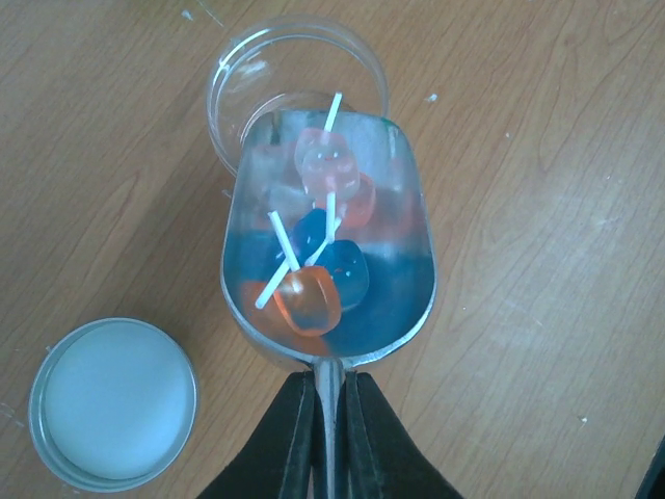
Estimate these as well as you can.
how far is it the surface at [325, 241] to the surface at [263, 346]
4.0 centimeters
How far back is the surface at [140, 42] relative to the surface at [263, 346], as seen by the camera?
14.4 centimeters
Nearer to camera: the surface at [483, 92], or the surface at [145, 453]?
the surface at [145, 453]
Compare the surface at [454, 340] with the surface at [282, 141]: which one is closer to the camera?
the surface at [282, 141]
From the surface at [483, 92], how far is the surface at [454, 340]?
14.9 centimeters
